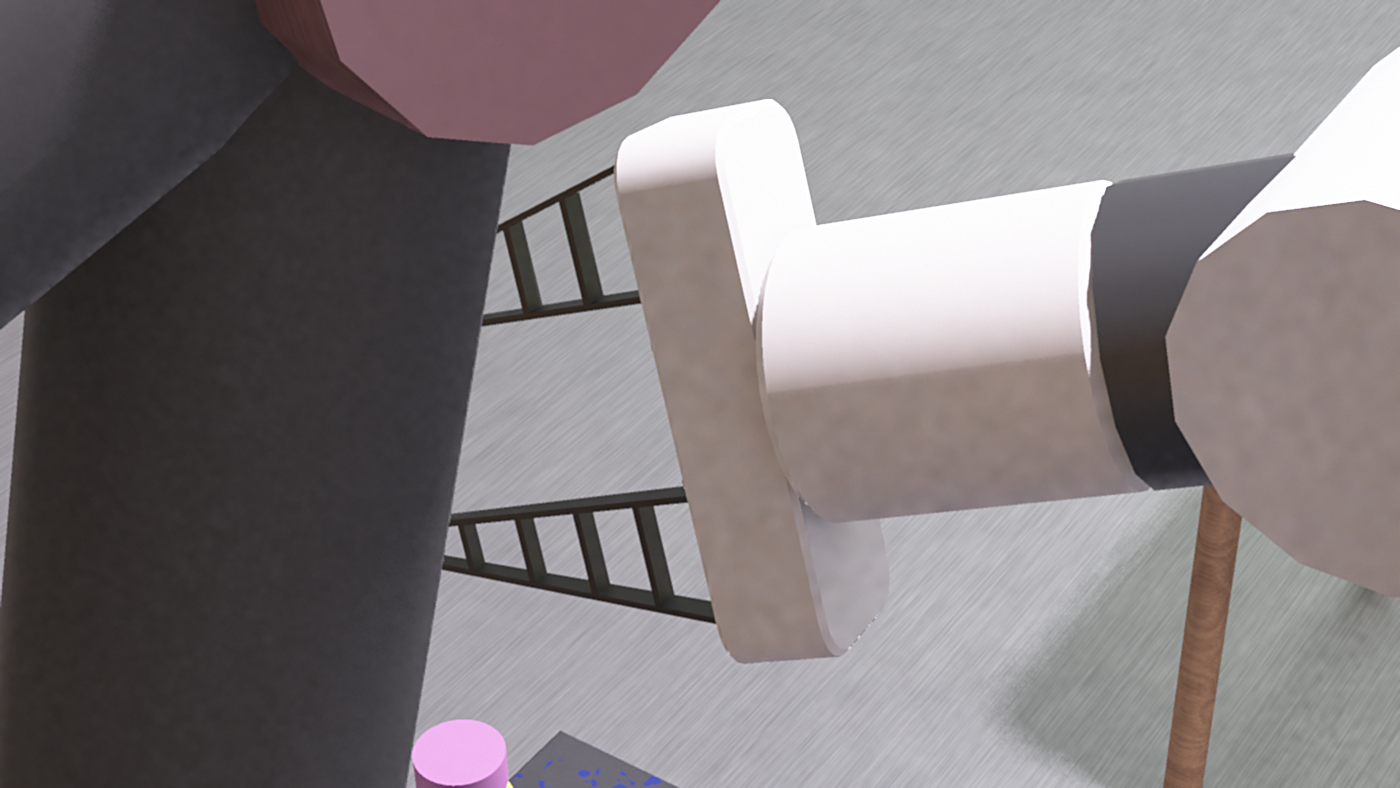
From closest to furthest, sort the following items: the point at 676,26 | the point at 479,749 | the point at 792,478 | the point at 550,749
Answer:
1. the point at 676,26
2. the point at 792,478
3. the point at 479,749
4. the point at 550,749

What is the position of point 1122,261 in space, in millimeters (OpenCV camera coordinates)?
(89, -28, 498)

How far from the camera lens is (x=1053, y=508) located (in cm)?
205.7

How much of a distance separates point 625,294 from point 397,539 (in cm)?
21.4

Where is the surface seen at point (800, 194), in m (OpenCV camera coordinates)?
(0.024, -0.048, 0.569)

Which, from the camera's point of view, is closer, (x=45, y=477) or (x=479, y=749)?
(x=45, y=477)

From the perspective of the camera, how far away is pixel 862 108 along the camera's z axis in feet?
8.698

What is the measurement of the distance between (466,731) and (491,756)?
0.048 ft

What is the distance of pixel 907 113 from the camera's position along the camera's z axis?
2.640 metres

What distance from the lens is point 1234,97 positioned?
2.657m

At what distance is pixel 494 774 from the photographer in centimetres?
75.3

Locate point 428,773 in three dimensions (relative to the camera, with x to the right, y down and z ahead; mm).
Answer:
(-86, 121, 752)

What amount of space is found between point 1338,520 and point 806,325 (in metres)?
0.122

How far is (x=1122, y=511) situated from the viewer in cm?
205.2

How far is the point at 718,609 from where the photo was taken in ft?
1.839

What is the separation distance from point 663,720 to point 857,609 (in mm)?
1296

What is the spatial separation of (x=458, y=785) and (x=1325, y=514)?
13.66 inches

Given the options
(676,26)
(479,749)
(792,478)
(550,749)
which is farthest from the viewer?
(550,749)

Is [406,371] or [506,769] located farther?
[506,769]

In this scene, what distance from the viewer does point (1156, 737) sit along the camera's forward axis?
5.983ft

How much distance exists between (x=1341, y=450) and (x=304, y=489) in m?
0.225

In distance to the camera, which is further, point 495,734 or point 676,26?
point 495,734

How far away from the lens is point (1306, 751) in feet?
5.933
